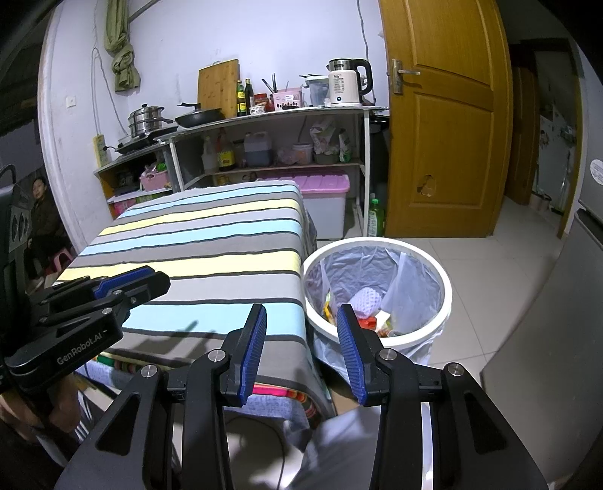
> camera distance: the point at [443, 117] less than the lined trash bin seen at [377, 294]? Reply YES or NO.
NO
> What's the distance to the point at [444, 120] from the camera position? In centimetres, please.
85.5 cm
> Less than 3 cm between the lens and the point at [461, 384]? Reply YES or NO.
NO
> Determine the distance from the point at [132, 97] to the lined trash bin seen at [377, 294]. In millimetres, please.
2158 mm
